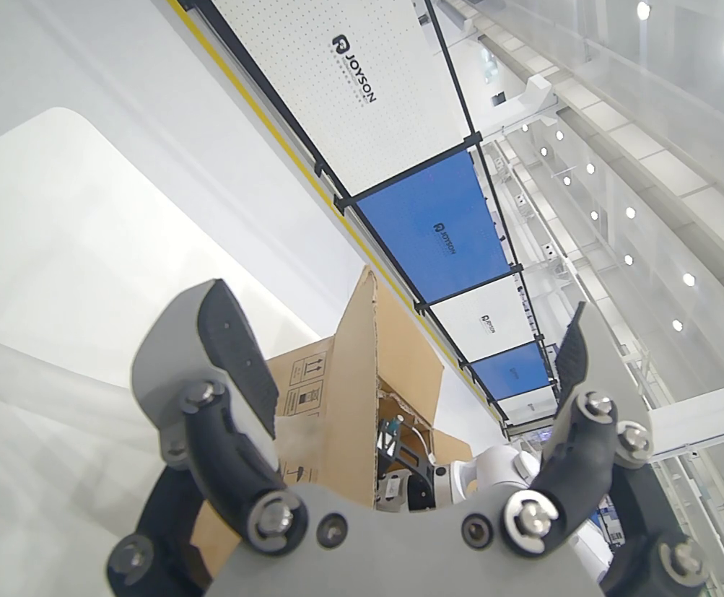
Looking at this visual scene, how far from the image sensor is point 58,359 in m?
0.320

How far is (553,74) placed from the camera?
27.406ft

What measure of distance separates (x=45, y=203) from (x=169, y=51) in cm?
167.8

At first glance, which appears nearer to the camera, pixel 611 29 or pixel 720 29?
pixel 720 29

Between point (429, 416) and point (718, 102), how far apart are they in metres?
8.518

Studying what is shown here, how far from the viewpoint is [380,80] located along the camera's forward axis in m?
2.023

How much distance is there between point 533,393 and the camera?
4.995 meters

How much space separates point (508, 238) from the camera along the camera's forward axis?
283.2 cm

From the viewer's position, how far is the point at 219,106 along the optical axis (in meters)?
1.765

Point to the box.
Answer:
(349, 369)

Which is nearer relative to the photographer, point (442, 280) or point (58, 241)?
point (58, 241)

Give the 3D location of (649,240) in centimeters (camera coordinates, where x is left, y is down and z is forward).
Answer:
(-630.4, -128.3, 670.1)

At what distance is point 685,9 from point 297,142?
813.2 centimetres

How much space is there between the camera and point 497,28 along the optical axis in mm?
9131

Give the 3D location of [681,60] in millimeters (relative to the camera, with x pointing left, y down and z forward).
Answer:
(-6129, -4631, 5399)

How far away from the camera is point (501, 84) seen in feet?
27.846

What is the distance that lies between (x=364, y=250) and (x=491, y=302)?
1519 millimetres

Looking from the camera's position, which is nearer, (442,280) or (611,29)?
(442,280)
